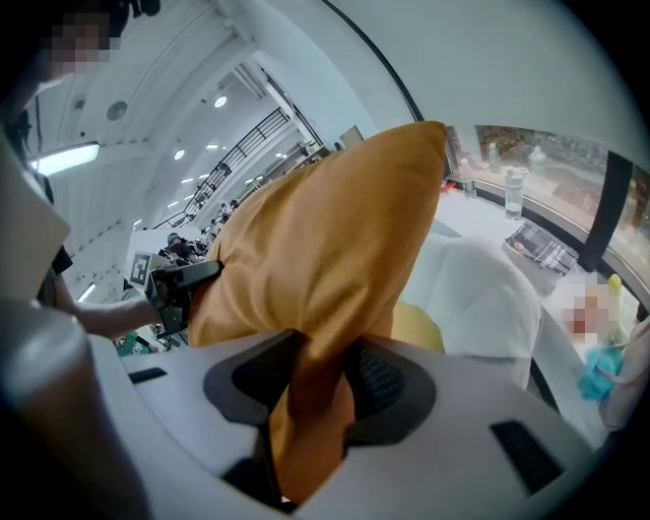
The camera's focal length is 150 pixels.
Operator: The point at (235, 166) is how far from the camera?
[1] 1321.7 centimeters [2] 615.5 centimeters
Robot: 2
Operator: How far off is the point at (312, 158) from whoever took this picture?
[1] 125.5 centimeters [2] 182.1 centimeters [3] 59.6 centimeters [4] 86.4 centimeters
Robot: 2
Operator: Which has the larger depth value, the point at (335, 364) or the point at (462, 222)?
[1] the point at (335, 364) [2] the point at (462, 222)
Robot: 2
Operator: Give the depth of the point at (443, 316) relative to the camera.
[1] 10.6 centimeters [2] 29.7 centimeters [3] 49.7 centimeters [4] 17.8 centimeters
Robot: 3
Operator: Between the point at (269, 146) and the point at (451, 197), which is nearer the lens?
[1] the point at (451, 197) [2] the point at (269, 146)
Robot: 1
